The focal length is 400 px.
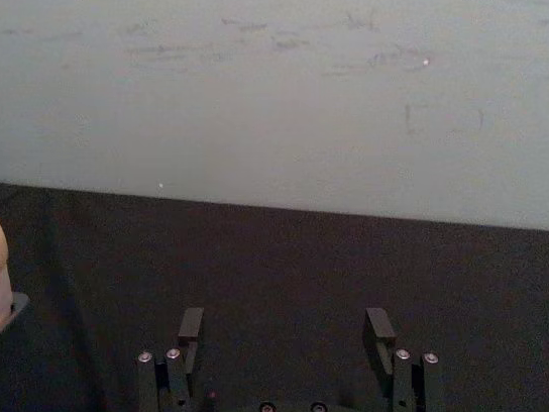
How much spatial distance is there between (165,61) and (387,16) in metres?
0.202

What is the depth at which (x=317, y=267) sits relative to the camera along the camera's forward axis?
0.339 metres

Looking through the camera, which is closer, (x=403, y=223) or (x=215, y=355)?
(x=215, y=355)

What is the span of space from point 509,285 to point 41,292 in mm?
374

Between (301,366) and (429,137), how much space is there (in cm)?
23.3

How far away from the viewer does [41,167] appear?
1.513 feet

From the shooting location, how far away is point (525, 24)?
306 millimetres

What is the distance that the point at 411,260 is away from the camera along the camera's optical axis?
0.346 metres

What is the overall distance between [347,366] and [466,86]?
0.248m

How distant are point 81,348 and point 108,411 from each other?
5.6cm

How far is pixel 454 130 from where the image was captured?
0.358 meters

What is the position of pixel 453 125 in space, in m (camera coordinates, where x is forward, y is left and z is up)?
(0.356, -0.160, 0.072)

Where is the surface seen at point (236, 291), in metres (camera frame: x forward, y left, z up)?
(0.316, 0.030, -0.067)

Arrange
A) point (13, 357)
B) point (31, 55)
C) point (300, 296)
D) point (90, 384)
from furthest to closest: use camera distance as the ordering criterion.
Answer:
point (31, 55)
point (300, 296)
point (90, 384)
point (13, 357)

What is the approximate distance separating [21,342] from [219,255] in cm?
22.1

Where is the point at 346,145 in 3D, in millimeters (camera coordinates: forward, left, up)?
(383, -69, 58)

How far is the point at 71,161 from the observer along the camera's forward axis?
449mm

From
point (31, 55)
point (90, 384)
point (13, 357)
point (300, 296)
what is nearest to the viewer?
point (13, 357)

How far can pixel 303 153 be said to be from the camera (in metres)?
0.394

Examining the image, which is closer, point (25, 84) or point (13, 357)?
point (13, 357)

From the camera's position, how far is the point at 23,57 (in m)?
0.393

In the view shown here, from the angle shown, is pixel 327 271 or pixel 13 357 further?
pixel 327 271

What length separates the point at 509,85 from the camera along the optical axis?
0.331 metres
